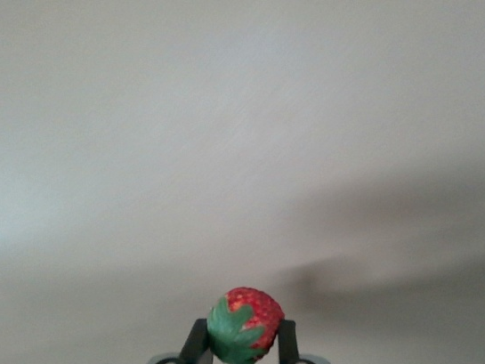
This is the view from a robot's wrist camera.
please estimate depth for the strawberry at (244, 320)
(1) 30 cm
(2) 65 cm
(3) 14 cm
3

Teleop here, how wide is the strawberry at (244, 320) so I can set the jaws?
3 cm.

